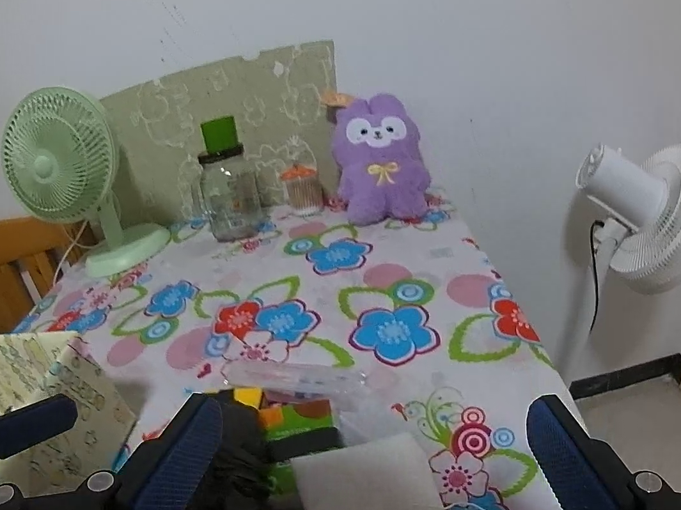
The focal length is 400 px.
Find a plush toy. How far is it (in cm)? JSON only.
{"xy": [375, 144], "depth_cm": 55.1}
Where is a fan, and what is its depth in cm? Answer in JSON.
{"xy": [59, 149], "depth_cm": 38.7}
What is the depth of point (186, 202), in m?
0.682
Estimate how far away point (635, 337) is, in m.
0.982
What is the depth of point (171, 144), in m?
0.620
